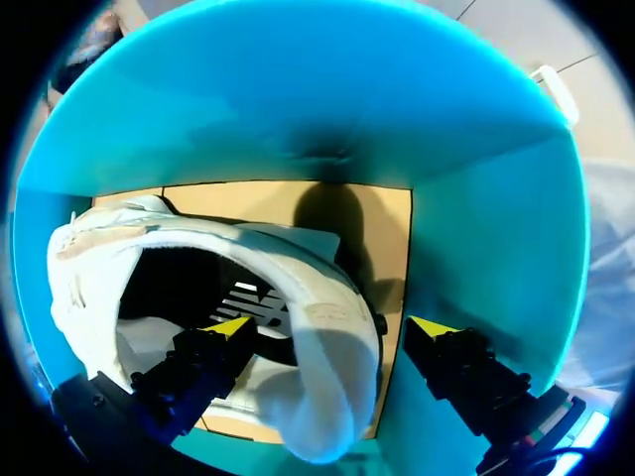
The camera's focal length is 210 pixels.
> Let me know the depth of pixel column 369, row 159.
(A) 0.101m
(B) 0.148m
(A) 0.101m
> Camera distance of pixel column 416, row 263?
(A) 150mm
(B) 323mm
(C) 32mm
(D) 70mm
(A) 150mm
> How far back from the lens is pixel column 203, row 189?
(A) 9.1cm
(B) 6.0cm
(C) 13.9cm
(C) 13.9cm
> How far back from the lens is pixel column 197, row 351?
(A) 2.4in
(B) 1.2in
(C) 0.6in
(A) 2.4in
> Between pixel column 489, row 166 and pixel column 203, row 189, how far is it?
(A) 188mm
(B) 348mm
(A) 188mm
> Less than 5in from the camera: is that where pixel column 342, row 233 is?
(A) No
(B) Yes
(A) No
